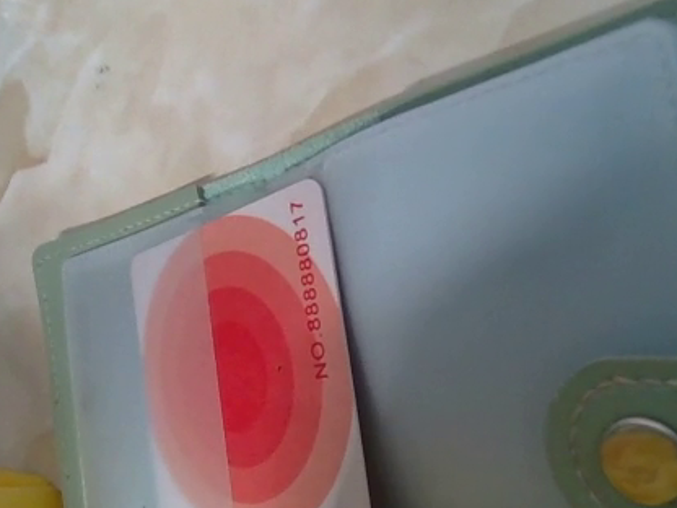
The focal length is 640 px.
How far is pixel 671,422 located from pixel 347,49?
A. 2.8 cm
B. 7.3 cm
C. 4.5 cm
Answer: B.
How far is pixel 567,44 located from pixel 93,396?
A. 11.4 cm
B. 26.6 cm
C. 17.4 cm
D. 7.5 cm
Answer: A.
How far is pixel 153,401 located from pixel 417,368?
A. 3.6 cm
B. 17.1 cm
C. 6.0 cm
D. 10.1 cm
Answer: C.
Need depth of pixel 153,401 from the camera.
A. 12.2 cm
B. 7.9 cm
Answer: A.
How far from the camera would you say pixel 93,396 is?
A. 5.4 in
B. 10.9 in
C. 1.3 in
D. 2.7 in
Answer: A.
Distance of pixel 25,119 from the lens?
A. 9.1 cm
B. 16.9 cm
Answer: B.
